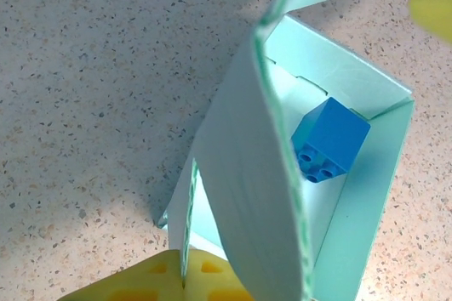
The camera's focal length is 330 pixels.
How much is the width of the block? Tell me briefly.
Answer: Around 0.041 m, I'd say.
